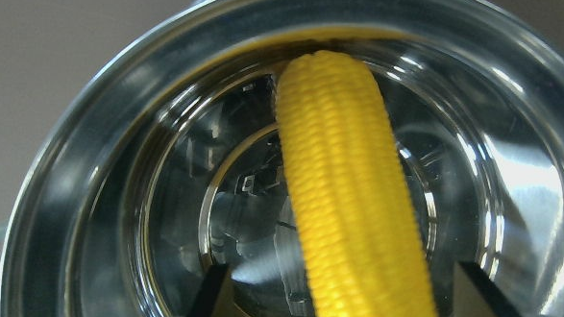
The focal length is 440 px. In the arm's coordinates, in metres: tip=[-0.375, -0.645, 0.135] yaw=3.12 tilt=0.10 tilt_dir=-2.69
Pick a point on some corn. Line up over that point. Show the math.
Corn: pixel (366, 268)
Spot straight below the gripper: (331, 258)
Offset right in the image ~ 0.014 m
Offset up in the image ~ -0.003 m
Image right, in the arm's axes = (cos(yaw), sin(yaw)) = (cos(3.12), sin(3.12)) = (-1.000, 0.022)
Image up, in the arm's axes = (-sin(yaw), cos(yaw)) = (-0.022, -1.000)
Move = offset right * image right + offset up * image up = 0.014 * (-1.000, 0.022) + (-0.003) * (-0.022, -1.000) = (-0.014, 0.003) m
Target = tip + move = (-0.375, -0.645) + (-0.014, 0.003) = (-0.389, -0.642) m
Distance to move = sqrt((-0.014)**2 + 0.003**2) = 0.014 m
Lined up before the move (within 0.02 m)? 0.014 < 0.02, so yes
